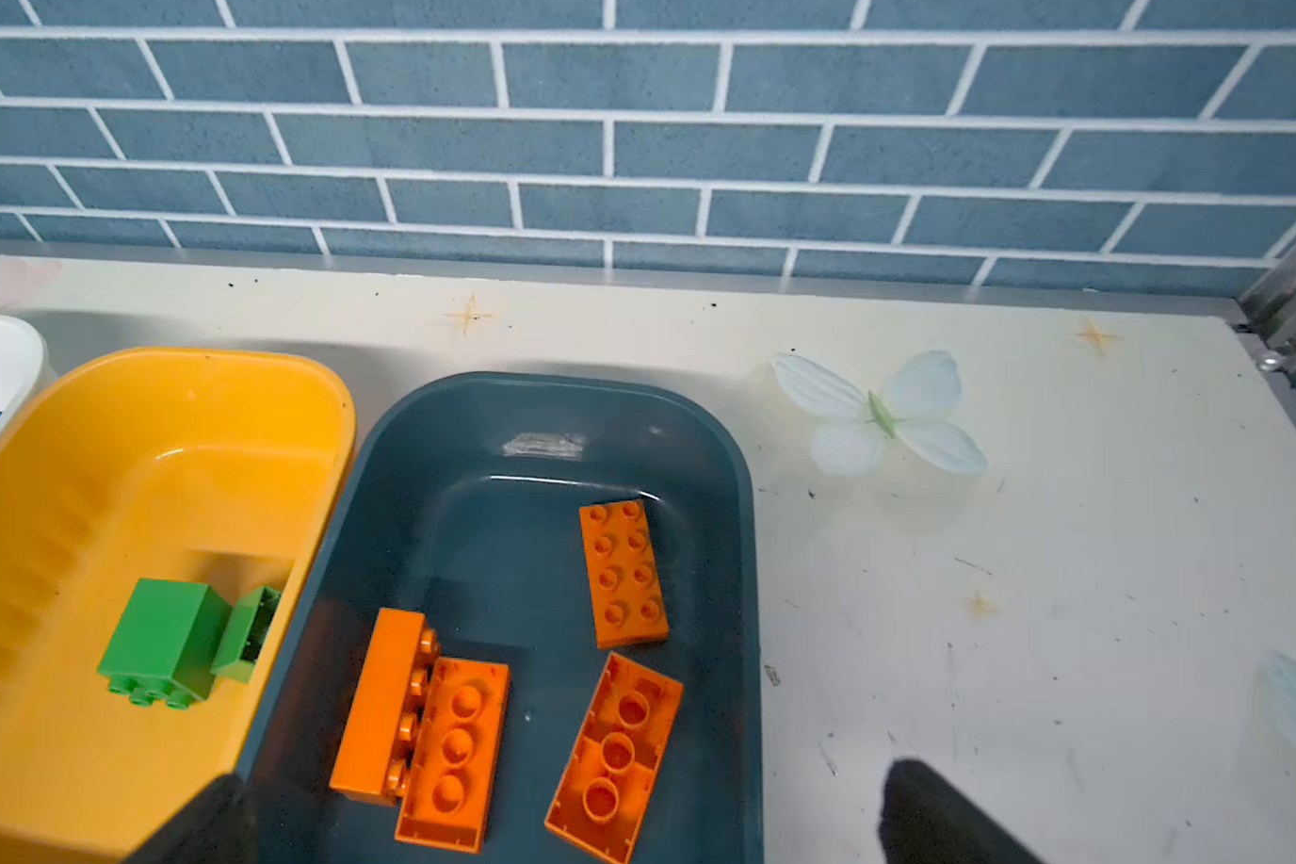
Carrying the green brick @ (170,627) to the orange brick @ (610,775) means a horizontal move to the right in the frame.
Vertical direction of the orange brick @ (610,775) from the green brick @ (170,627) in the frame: down
